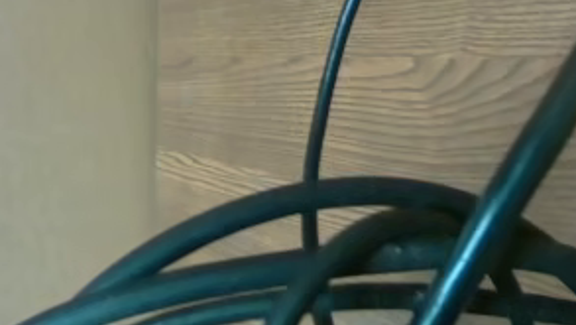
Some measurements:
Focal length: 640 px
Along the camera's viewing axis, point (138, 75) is 87.0 cm out.
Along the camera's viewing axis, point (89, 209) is 85.7 cm out.
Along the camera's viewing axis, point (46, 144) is 81.1 cm out.
